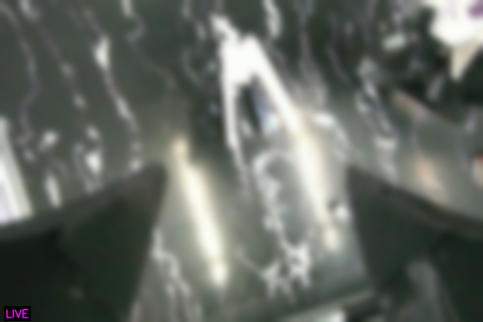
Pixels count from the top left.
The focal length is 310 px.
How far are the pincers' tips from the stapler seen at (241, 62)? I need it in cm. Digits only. 17.7
